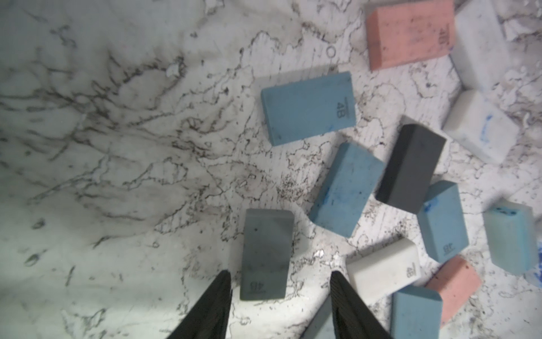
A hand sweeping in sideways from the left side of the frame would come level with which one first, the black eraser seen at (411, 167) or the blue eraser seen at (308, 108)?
the blue eraser

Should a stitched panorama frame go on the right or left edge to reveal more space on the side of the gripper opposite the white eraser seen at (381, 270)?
left

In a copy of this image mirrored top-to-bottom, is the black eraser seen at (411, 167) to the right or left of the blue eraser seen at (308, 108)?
right

